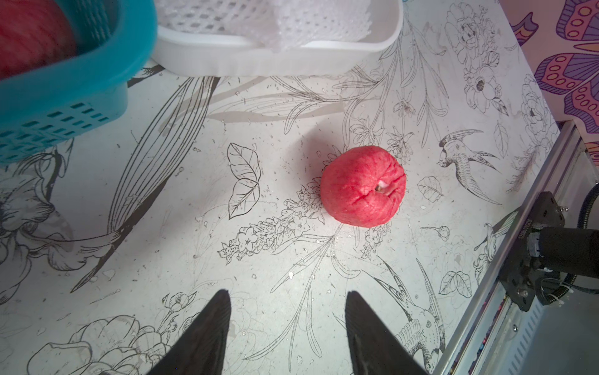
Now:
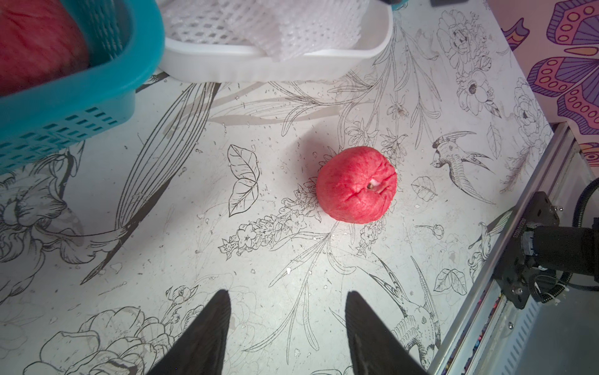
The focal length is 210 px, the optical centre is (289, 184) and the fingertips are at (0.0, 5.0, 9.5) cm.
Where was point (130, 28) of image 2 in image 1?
[117, 13]
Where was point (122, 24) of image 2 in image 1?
[110, 10]
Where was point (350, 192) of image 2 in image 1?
[358, 194]
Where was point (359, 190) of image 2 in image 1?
[367, 192]
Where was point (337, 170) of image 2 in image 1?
[344, 171]
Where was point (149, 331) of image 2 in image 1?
[144, 340]
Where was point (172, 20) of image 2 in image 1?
[166, 10]
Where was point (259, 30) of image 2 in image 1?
[258, 20]
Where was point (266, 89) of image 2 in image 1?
[268, 84]
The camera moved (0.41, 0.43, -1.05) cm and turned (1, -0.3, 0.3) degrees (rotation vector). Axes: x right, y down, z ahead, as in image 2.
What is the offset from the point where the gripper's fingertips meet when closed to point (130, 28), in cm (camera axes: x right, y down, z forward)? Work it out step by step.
Match in image 1: (117, 13)
Lens distortion: small
Corrected for the turn = (117, 13) rotated by (-1, 0.3, -0.3) degrees = (120, 21)
Parallax in x = 120 - 130 = -10 px
Pixels from centre = 120 - 289 = -169 px
Depth = (focal length × move right - pixels from centre × move ahead) / parallax = (210 × 0.41 - (-169) × (-1.05)) / (-10) = (86.1 - 177.45) / (-10) = -91.35 / (-10) = 9.1 cm
Right of the camera ≈ -6.9 cm
Down from the camera ≈ -6.3 cm
Offset = (right, down, depth) - fingertips = (-6.9, -6.3, 9.1) - (0.0, 5.0, 9.5) = (-6.9, -11.3, -0.4) cm
Would the fingertips close on that exact spot? no
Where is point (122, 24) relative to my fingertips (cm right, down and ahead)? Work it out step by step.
Match in image 1: (110, 10)
Lens distortion: small
Corrected for the turn = (110, 10) rotated by (-1, 0.3, -0.3) degrees = (113, 18)
Parallax in x = 113 - 122 = -9 px, too small to triangulate
Estimated depth ≈ 10.9 cm
Right of the camera ≈ -8.7 cm
Down from the camera ≈ -7.8 cm
Offset = (right, down, depth) - fingertips = (-8.7, -7.8, 10.9) - (0.0, 5.0, 9.5) = (-8.7, -12.8, 1.4) cm
Would the fingertips close on that exact spot? no
